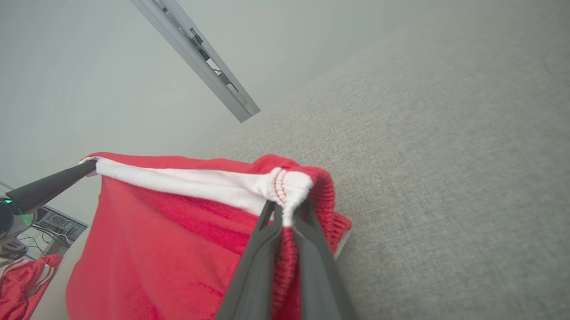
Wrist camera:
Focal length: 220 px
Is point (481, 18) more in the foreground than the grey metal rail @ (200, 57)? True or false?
True

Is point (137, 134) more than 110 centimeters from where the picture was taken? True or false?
False

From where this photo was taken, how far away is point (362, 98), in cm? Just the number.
19.4

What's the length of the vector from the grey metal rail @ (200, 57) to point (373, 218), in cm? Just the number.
57.4

